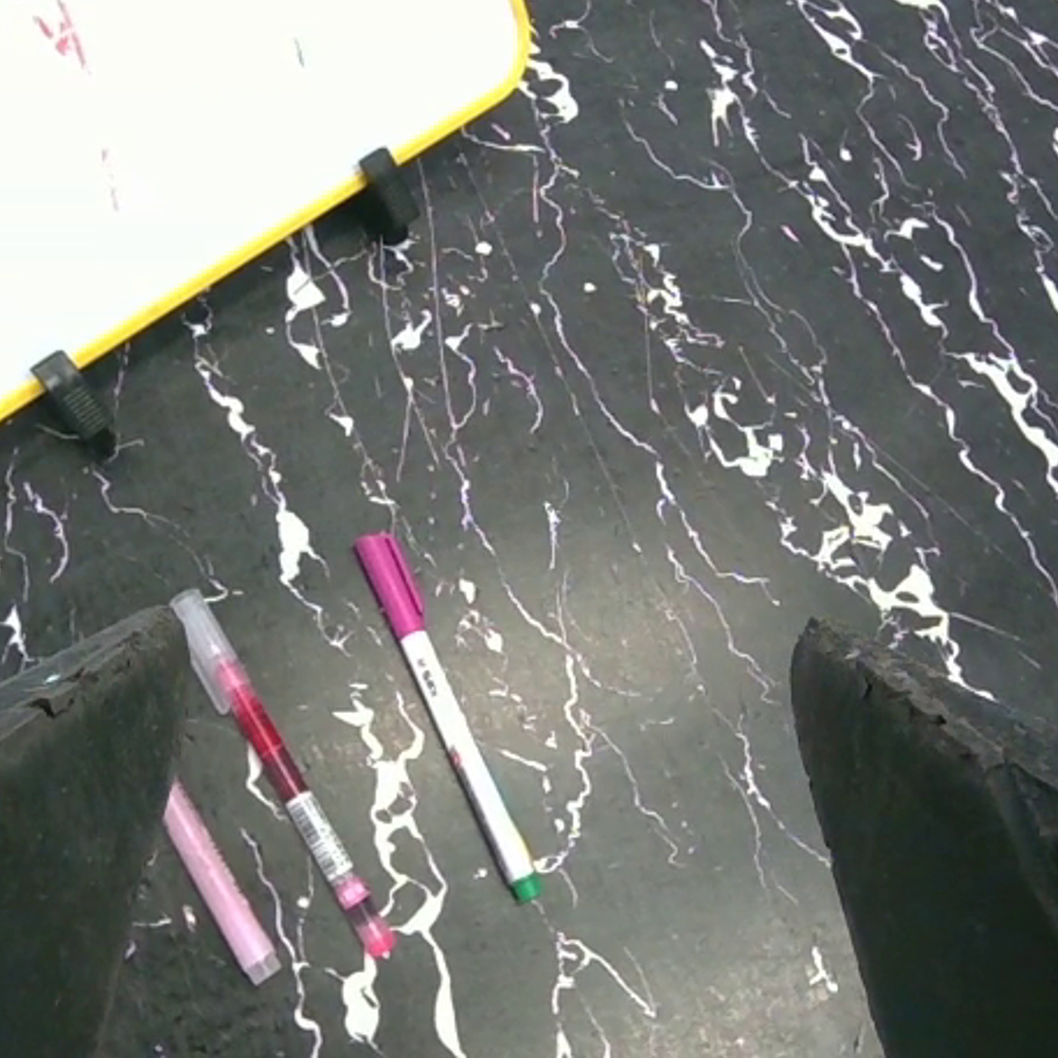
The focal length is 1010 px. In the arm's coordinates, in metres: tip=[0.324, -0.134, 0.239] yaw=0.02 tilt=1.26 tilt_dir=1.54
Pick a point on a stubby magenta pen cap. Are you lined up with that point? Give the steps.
Stubby magenta pen cap: at (381, 560)
Where the gripper would land if lowered straight down: (408, 794)
Gap right in the picture ~ -0.013 m
Gap up in the picture ~ 0.082 m
Picture right, in the arm's axes = (cos(yaw), sin(yaw)) = (cos(0.02), sin(0.02)) = (1.000, 0.020)
Picture up, in the arm's axes = (-sin(yaw), cos(yaw)) = (-0.020, 1.000)
Move = gap right * picture right + gap up * picture up = -0.013 * (1.000, 0.020) + 0.082 * (-0.020, 1.000) = (-0.015, 0.082) m
Goal = tip + move = (0.324, -0.134) + (-0.015, 0.082) = (0.309, -0.052) m
Distance to move = sqrt((-0.015)**2 + 0.082**2) = 0.083 m
Lined up (within 0.02 m)? 0.083 >= 0.02, so no
